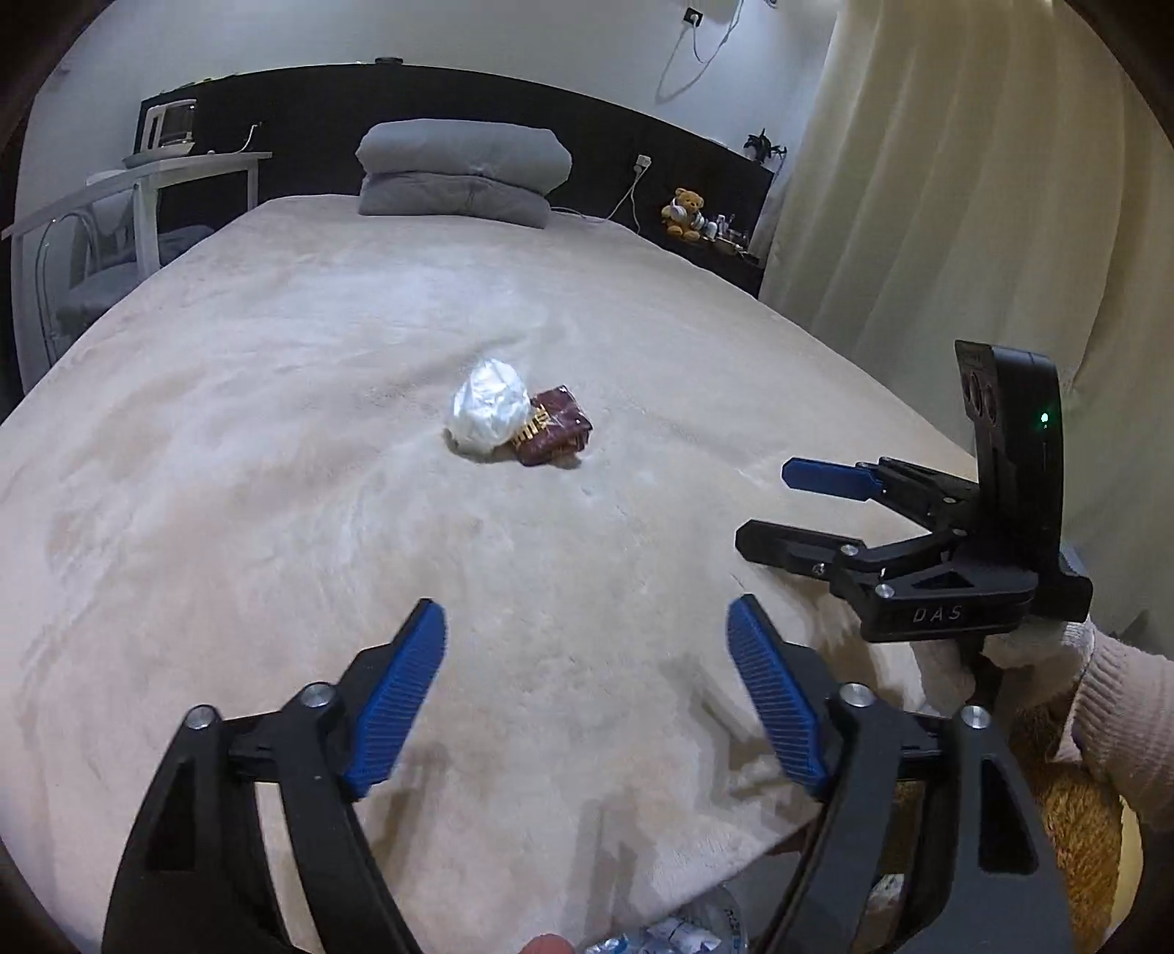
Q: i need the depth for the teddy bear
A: 177.4 cm
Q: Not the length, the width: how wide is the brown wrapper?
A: 5.2 cm
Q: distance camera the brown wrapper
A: 30.3 cm
